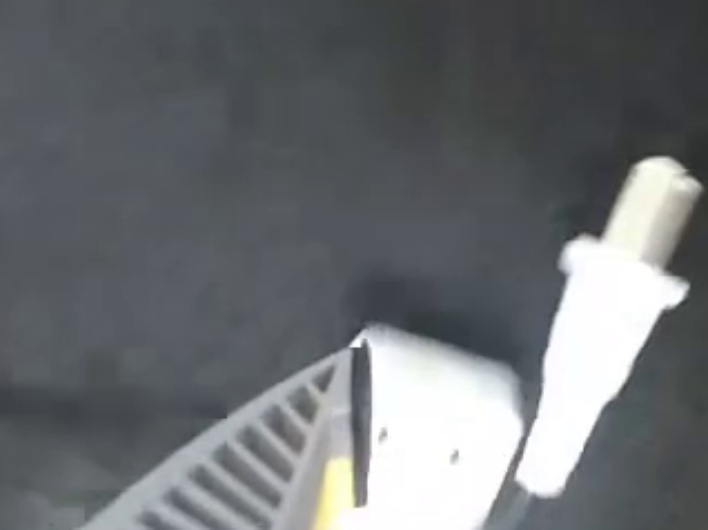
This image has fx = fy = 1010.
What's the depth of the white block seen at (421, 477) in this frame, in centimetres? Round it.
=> About 16 centimetres
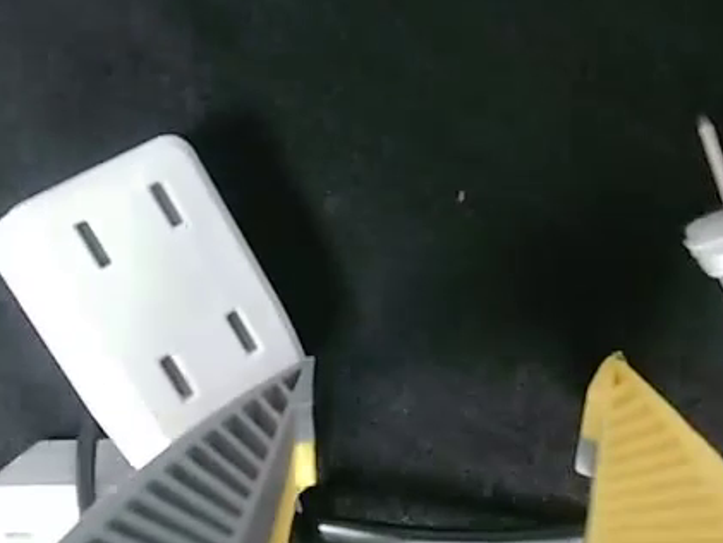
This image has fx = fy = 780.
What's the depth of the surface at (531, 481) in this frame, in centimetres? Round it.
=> About 13 centimetres
